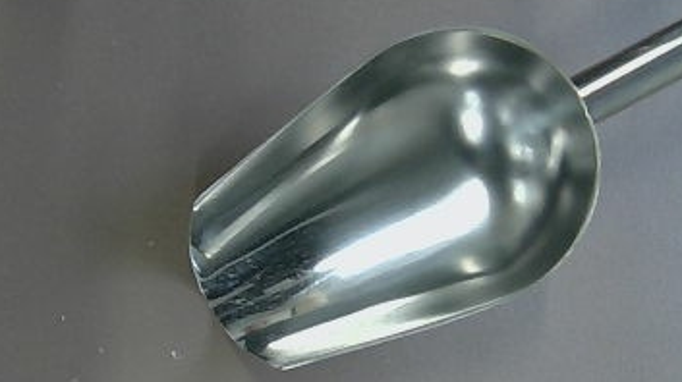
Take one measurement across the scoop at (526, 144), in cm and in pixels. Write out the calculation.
Real span ≈ 8.3 cm
Edge pixels: (448, 31), (583, 227)
Span in pixels = sqrt((583 - 448)^2 + (227 - 31)^2) = 238 px
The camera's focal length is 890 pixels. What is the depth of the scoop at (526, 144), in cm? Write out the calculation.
Depth = focal length * real span / span in pixels = 890 * 8.3 / 238 = 31.0 cm
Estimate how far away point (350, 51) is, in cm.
34.7
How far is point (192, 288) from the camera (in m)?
0.34
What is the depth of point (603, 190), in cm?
35.3
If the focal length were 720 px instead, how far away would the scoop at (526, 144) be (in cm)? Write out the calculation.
Depth = focal length * real span / span in pixels = 720 * 8.3 / 238 = 25.1 cm
